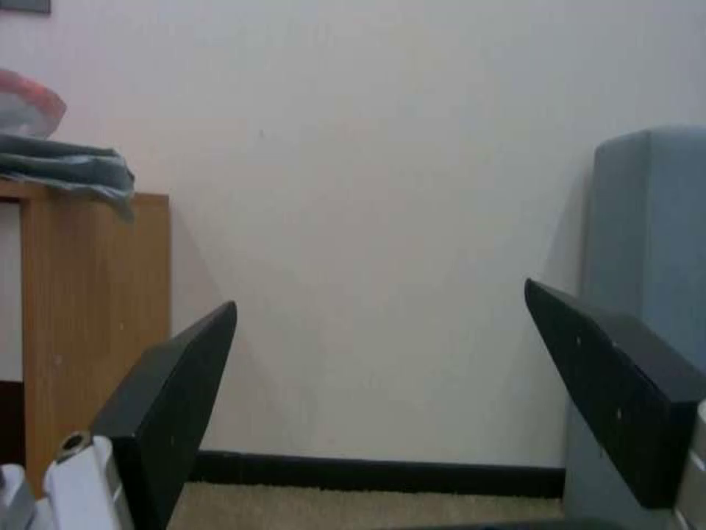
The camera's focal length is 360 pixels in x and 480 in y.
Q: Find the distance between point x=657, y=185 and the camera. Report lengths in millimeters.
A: 529 mm
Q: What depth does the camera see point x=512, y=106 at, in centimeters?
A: 67.8 cm
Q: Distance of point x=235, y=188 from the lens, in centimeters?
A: 68.9 cm
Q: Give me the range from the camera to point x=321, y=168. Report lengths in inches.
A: 27.0 in
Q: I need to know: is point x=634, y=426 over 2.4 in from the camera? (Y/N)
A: Y
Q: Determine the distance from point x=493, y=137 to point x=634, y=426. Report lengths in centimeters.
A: 67.2 cm
